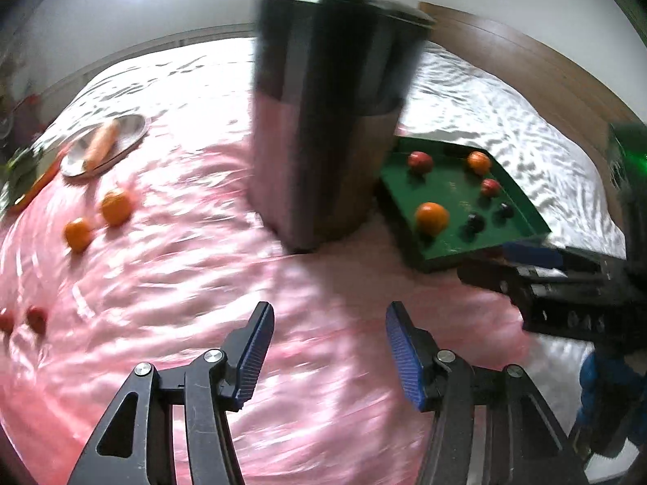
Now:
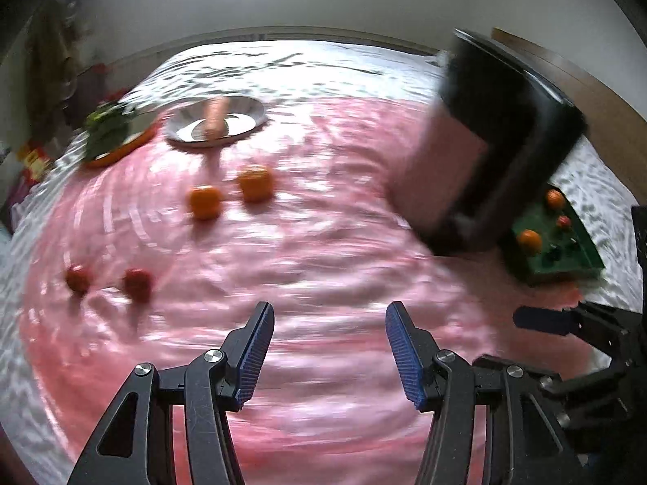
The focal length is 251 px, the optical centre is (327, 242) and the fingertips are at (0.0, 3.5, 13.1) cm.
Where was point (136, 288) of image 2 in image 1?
[35, 323]
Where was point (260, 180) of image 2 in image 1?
[114, 205]
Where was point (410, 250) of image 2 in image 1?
[254, 253]
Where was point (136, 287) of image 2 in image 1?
[35, 321]
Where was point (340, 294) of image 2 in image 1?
[162, 313]
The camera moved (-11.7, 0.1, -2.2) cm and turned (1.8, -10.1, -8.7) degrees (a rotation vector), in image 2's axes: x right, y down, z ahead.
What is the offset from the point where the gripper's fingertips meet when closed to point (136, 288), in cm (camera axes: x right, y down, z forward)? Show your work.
In image 1: (35, 323)
Lens distortion: too large to triangulate
Depth ≈ 17.7 cm
Right of the camera ≈ -17.5 cm
Down from the camera ≈ 4.2 cm
Offset = (right, down, depth) − fingertips = (-17.5, 4.2, 17.7) − (0.0, 3.5, 13.1) = (-17.5, 0.7, 4.6) cm
Would the fingertips close on that exact spot? no
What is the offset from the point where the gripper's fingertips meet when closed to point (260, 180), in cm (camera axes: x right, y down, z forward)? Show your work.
In image 1: (114, 205)
Lens distortion: too large to triangulate
Depth ≈ 26.2 cm
Right of the camera ≈ -7.4 cm
Down from the camera ≈ -6.8 cm
Offset = (right, down, depth) − fingertips = (-7.4, -6.8, 26.2) − (0.0, 3.5, 13.1) = (-7.4, -10.3, 13.1) cm
Would the fingertips close on that exact spot? no
